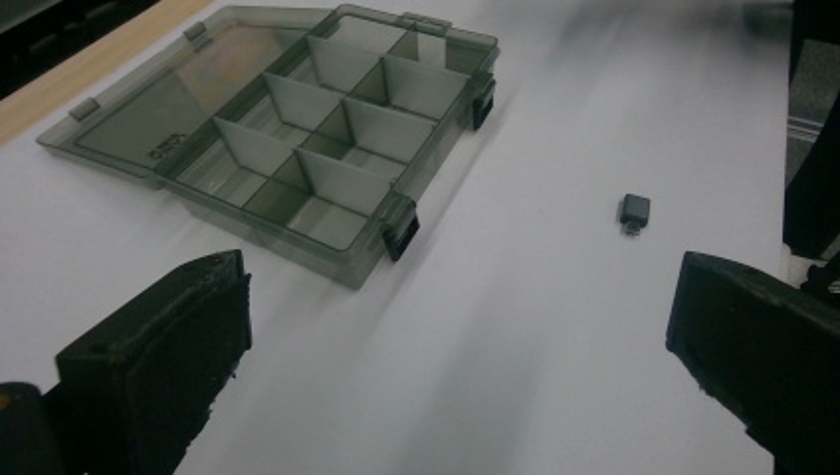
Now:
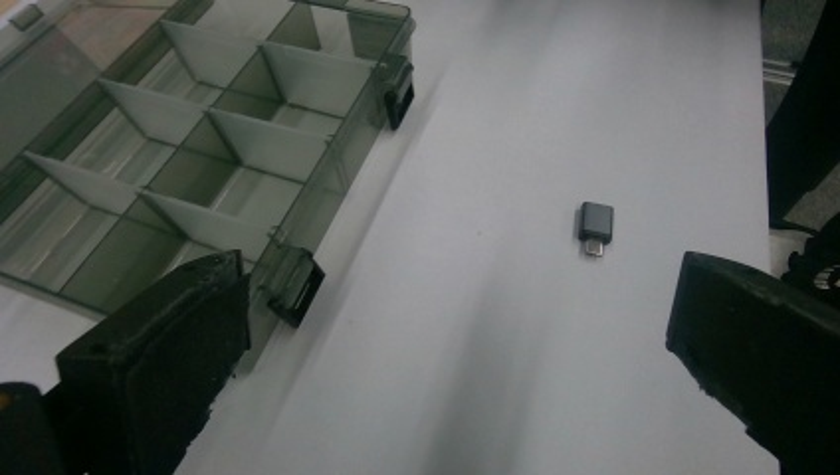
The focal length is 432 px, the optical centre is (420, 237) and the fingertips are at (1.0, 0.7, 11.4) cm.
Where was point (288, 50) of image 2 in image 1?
[403, 62]
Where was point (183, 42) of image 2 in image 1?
[318, 52]
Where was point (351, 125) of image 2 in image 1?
[450, 119]
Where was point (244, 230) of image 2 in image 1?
[370, 179]
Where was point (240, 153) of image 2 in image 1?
[356, 136]
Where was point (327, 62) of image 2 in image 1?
[432, 73]
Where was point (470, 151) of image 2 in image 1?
[535, 150]
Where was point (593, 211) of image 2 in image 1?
[634, 201]
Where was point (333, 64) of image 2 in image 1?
[437, 75]
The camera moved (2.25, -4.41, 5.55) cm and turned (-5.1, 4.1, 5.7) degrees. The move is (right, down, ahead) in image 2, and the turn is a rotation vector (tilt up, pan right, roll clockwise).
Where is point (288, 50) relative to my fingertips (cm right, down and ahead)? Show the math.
Match in image 1: (403, 62)
Lens distortion: small
Corrected for the turn = (403, 62) rotated by (5.1, -4.1, -5.7) degrees = (350, 18)
Shift in x = 350 − 288 = 62 px
Pixels from centre = 350 − 420 = -70 px
Depth = (focal length × move right − pixels from centre × move ahead) ÷ shift = (432 × 2.25 − (-70) × 5.55) ÷ 62 = (972 − (-388.5)) ÷ 62 = 1360.5 ÷ 62 = 21.9 cm
Right of the camera ≈ -6.8 cm
Down from the camera ≈ -9.6 cm
From the fingertips = (right, down, depth) − fingertips = (-6.8, -9.6, 21.9) − (1.0, 0.7, 11.4) = (-7.8, -10.3, 10.5) cm
Is that point where the fingertips would close? no
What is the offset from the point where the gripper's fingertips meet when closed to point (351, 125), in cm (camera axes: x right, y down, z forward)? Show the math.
Match in image 1: (450, 119)
Lens distortion: small
Corrected for the turn = (450, 119) rotated by (5.1, -4.1, -5.7) degrees = (405, 76)
Shift in x = 405 − 351 = 54 px
Pixels from centre = 405 − 420 = -15 px
Depth = (focal length × move right − pixels from centre × move ahead) ÷ shift = (432 × 2.25 − (-15) × 5.55) ÷ 54 = (972 − (-83.25)) ÷ 54 = 1055.25 ÷ 54 = 19.5 cm
Right of the camera = (x − centre x) × depth ÷ focal length = (351 − 420) × 19.5 ÷ 432 = -3.1 cm
Down from the camera = (y − centre y) × depth ÷ focal length = (125 − 237) × 19.5 ÷ 432 = -5.1 cm
From the fingertips = (right, down, depth) − fingertips = (-3.1, -5.1, 19.5) − (1.0, 0.7, 11.4) = (-4.1, -5.8, 8.1) cm
Is that point where the fingertips would close? no
